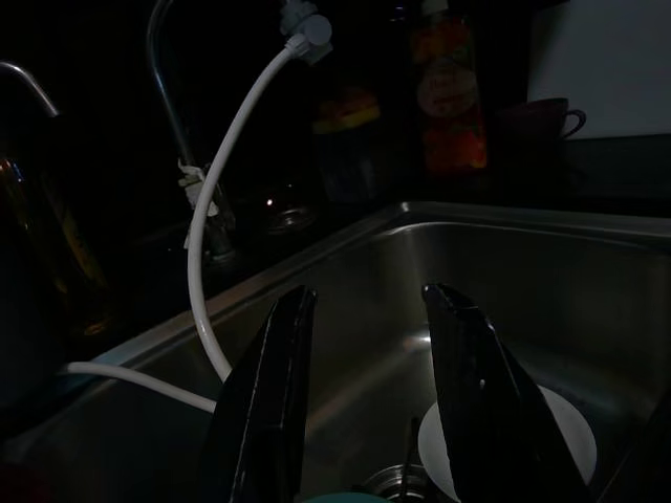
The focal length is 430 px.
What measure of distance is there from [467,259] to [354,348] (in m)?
0.173

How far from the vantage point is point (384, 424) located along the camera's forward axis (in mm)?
474

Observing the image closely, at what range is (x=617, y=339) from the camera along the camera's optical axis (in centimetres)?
40.0

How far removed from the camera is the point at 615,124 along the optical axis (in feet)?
1.833

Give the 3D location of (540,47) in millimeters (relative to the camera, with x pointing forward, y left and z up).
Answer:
(609, -292, 290)

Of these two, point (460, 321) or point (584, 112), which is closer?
point (460, 321)

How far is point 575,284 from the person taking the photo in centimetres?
41.7

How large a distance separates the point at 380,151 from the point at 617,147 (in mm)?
295

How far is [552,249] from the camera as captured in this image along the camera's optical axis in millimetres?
427

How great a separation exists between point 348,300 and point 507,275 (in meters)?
0.184

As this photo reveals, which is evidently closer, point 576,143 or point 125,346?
point 125,346

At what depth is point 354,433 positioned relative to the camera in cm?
47.4

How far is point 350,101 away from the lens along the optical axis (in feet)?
1.797

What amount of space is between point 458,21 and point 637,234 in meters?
0.320

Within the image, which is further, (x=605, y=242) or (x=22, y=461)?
(x=605, y=242)

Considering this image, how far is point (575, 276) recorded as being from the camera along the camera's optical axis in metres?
0.415

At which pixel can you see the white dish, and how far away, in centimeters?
(575, 428), 38.0 centimeters

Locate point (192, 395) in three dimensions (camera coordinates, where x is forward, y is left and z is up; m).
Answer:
(0.395, 0.133, -0.135)
